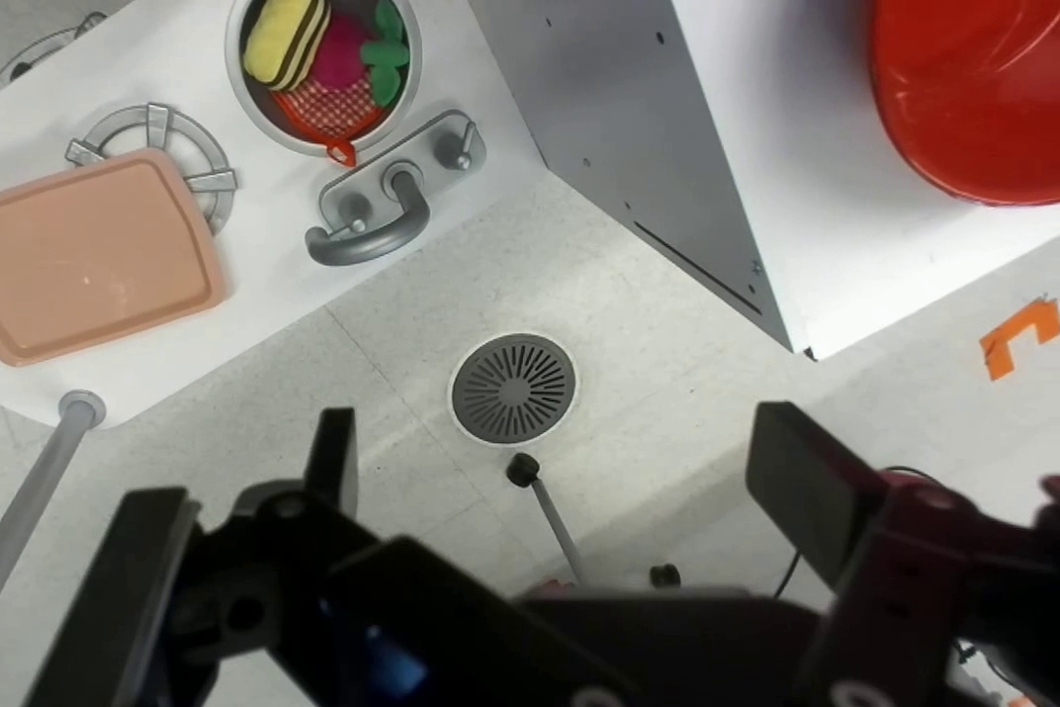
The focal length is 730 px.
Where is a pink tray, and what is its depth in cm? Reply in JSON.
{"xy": [76, 258], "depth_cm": 63.0}
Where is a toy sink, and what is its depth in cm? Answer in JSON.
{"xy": [234, 73], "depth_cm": 60.3}
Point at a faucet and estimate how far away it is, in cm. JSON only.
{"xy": [378, 242], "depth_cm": 51.9}
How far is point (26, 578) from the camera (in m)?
1.36
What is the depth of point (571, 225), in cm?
114.9
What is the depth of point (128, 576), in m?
0.10
